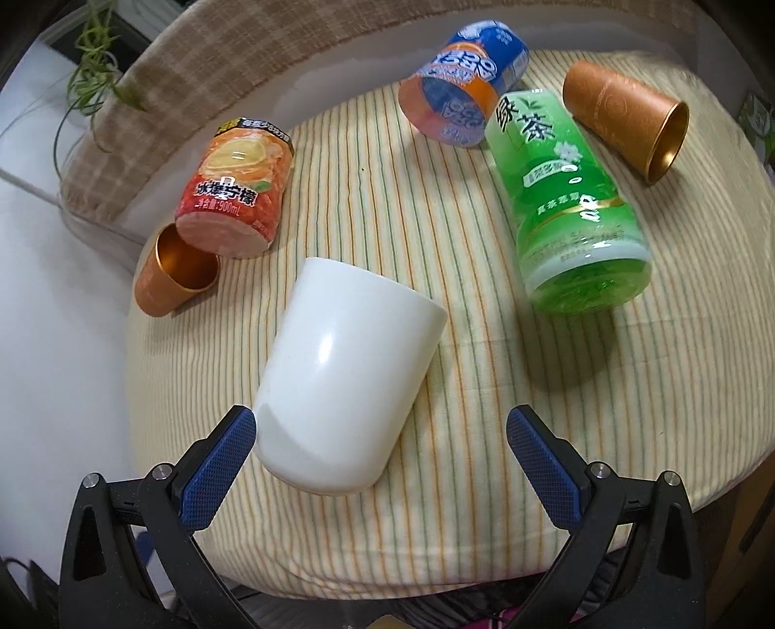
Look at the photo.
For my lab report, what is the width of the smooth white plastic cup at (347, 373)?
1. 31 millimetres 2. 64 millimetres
2.
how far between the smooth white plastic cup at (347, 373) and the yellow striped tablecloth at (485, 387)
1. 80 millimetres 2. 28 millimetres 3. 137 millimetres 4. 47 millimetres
1.
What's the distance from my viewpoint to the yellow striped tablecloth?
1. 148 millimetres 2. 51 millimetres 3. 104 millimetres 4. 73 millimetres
1.
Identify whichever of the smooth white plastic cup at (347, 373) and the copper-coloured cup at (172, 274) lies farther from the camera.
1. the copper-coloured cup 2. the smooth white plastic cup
1.
